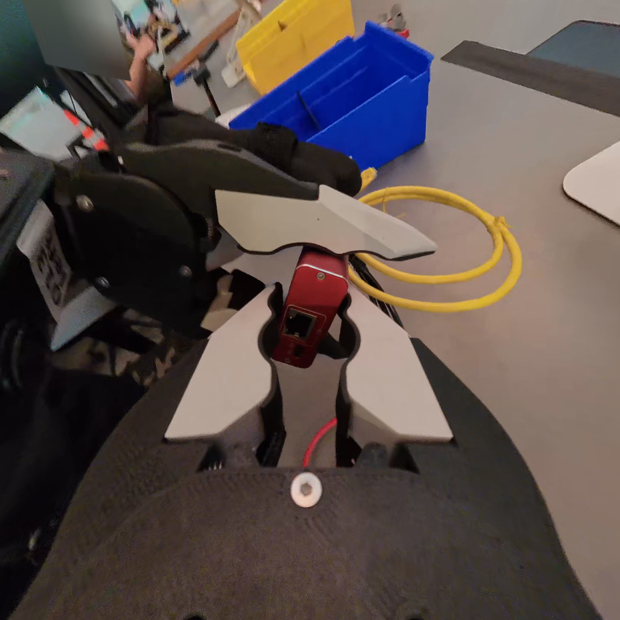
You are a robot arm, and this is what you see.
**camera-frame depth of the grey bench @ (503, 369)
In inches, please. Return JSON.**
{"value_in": 9.2}

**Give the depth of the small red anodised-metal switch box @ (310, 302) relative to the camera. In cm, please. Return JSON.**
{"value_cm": 11.7}

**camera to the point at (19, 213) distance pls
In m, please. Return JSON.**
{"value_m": 0.085}

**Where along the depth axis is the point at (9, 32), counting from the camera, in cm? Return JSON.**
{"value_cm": 212.6}

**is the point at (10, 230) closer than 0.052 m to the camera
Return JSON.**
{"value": false}

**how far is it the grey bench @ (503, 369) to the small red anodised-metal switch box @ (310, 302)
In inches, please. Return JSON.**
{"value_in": 8.5}

